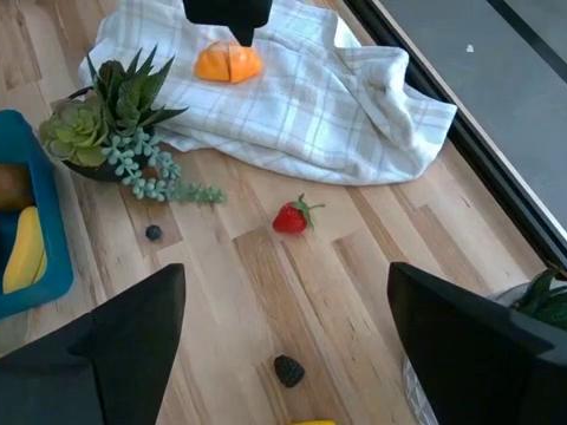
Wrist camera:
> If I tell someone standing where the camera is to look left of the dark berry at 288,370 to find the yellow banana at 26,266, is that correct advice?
yes
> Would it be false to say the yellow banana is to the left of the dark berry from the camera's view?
no
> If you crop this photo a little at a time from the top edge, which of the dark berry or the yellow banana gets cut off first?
the yellow banana
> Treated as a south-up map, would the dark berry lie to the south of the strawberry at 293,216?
no
